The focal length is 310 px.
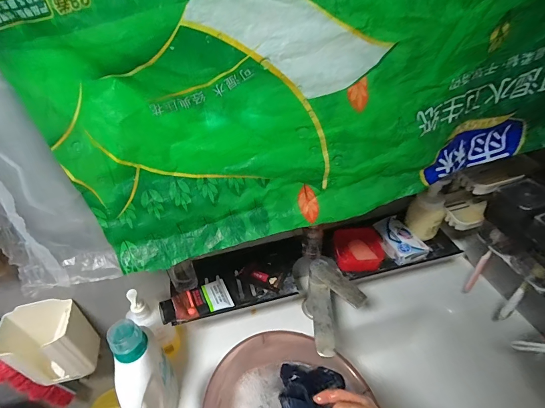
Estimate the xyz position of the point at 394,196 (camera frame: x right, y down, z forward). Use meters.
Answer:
(0.155, -0.010, 0.423)

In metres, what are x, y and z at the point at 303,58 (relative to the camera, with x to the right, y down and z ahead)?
(0.027, -0.132, 0.287)

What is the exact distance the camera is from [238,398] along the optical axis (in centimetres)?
64.8

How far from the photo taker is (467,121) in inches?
16.38

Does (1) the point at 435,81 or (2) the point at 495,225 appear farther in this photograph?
(2) the point at 495,225

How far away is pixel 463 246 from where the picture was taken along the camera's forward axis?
2.771 ft

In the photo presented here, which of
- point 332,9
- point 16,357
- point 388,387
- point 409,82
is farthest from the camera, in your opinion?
point 388,387

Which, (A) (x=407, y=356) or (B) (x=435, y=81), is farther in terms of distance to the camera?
(A) (x=407, y=356)

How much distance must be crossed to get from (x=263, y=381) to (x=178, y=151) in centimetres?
57.3

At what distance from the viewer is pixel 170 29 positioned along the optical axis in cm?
24.4

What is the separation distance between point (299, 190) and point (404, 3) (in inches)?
8.10

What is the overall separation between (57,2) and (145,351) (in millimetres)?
472

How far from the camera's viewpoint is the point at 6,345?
0.544 m

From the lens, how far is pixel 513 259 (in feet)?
1.873

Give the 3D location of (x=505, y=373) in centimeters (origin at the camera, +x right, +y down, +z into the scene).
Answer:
(47.4, 34.9, 69.8)

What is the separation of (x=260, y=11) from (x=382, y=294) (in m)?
0.684

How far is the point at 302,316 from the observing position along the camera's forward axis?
73.4 centimetres

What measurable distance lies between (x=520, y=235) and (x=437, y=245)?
0.170 m

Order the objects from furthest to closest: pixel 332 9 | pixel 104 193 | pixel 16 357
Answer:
pixel 16 357 → pixel 104 193 → pixel 332 9

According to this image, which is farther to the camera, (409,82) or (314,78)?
(409,82)

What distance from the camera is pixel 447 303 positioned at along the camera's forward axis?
2.542ft

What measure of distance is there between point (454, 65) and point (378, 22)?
106 mm

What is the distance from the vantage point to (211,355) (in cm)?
66.2
